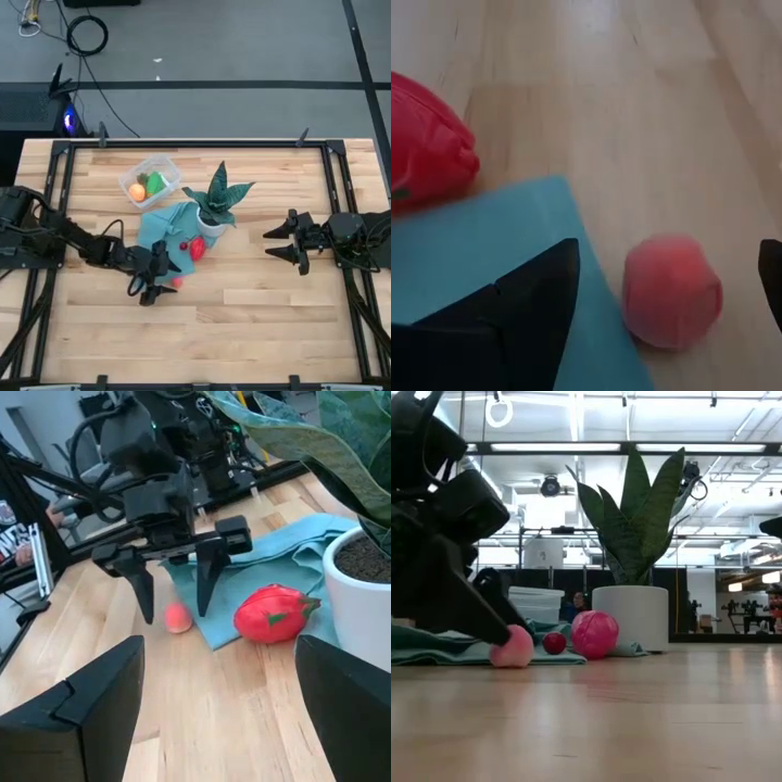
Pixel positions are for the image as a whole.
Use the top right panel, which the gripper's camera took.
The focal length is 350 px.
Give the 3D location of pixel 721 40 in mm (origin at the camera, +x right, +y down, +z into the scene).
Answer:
(84, -97, 210)

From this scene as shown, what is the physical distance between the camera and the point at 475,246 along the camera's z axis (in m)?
0.13

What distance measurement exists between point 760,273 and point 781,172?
71 millimetres

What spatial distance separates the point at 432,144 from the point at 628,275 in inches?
2.96

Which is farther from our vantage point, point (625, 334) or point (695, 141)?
point (695, 141)

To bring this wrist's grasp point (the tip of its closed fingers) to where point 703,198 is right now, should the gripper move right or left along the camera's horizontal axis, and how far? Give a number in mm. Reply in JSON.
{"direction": "right", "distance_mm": 23}

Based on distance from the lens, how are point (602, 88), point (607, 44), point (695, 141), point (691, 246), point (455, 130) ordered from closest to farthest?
point (691, 246)
point (455, 130)
point (695, 141)
point (602, 88)
point (607, 44)

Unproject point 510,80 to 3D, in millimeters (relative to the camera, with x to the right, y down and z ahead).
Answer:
(-39, -59, 190)

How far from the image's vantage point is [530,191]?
147 mm

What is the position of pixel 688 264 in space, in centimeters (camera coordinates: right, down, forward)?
(2.9, 2.0, 9.6)

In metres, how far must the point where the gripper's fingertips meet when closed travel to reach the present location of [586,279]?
0.03

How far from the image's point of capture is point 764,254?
0.10 m

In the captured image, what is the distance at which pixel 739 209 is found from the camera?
0.14 m

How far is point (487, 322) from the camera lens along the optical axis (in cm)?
6.3

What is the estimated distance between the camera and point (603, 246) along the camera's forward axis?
13.4 centimetres

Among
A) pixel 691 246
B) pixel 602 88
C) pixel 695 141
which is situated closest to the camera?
pixel 691 246

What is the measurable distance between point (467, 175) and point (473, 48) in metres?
0.10

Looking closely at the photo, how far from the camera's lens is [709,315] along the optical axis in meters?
0.10

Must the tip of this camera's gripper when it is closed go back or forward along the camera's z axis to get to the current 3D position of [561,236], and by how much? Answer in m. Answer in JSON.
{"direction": "forward", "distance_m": 0.027}

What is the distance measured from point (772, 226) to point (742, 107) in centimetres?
7.1

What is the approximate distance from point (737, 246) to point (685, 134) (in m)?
0.06

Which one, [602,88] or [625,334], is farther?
[602,88]

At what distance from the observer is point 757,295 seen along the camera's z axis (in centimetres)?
12.1

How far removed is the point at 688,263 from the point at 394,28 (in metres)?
0.21

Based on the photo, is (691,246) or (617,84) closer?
(691,246)

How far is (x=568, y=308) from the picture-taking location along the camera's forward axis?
3.78 inches

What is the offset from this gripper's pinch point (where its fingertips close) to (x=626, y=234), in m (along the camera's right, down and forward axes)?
(-0.011, -0.005, 0.032)
